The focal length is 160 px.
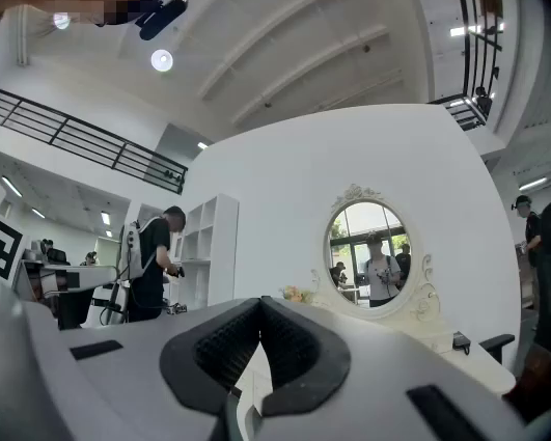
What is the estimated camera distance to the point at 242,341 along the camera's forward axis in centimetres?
8.0

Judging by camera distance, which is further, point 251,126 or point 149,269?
point 251,126

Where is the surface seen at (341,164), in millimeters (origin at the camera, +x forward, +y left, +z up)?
(987, -447, 371)

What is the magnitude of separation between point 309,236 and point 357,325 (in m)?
0.940

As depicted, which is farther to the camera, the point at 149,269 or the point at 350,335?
the point at 149,269

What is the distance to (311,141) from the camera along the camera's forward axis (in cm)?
120.7

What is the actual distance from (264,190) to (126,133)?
4031mm

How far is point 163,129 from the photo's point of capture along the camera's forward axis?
10.880ft

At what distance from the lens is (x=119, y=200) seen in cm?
225.6

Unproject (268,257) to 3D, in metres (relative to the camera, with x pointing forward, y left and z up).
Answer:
(1.146, 0.052, -0.277)

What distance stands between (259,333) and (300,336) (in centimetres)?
4.6

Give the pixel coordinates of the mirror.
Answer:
(369, 255)

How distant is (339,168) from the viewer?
0.988 meters

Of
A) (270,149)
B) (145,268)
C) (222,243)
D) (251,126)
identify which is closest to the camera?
(145,268)

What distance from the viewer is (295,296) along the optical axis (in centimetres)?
82.8

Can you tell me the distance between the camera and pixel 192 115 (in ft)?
12.429

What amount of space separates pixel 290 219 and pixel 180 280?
1379 mm

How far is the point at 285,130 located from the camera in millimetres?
1459
